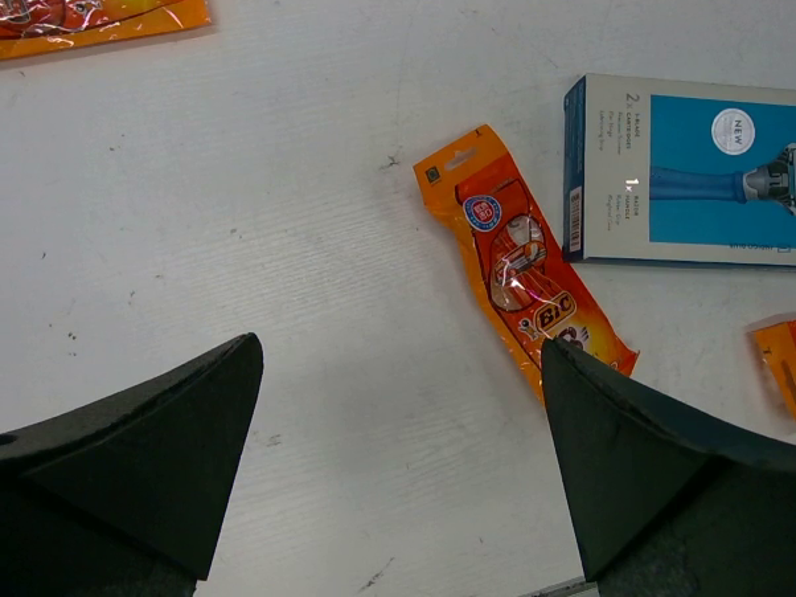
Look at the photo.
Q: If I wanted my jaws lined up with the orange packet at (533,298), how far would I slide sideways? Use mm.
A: Right by 72mm.
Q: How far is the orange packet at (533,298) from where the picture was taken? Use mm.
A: 318mm.
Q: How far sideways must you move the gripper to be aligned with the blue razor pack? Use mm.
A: Right by 162mm.
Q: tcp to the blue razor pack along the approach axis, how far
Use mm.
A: 171mm.
